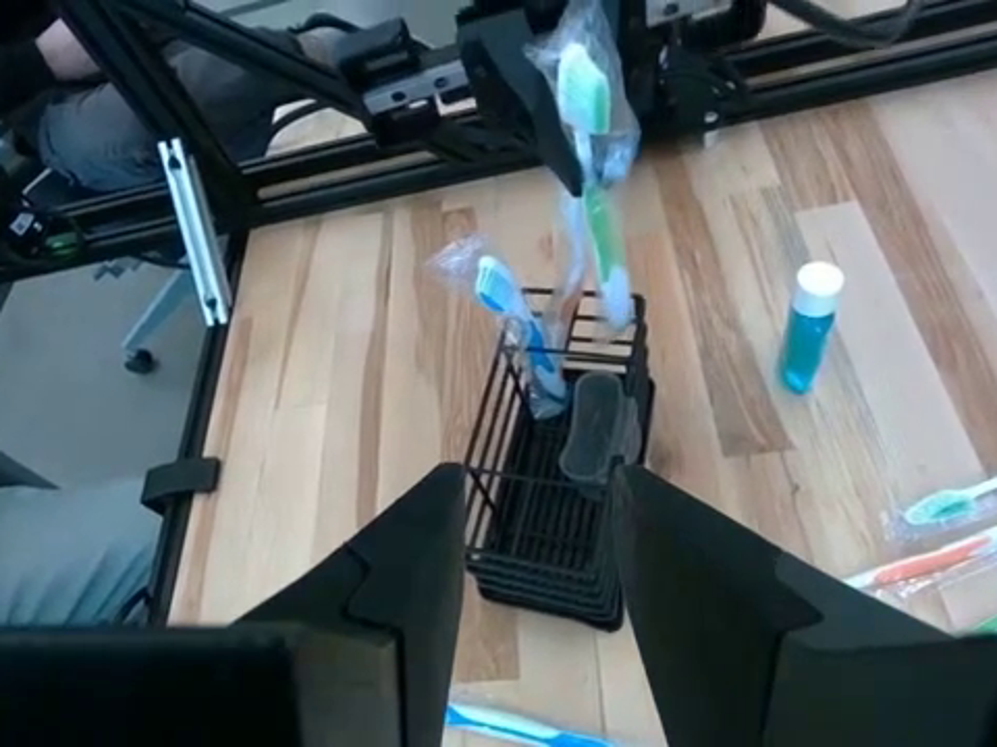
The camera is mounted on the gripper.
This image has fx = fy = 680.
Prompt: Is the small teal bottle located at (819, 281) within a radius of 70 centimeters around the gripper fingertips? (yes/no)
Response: yes

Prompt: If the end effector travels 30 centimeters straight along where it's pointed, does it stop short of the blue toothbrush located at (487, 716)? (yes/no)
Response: no

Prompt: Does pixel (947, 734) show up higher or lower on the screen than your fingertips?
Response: lower

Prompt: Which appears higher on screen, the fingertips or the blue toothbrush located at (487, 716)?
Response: the fingertips

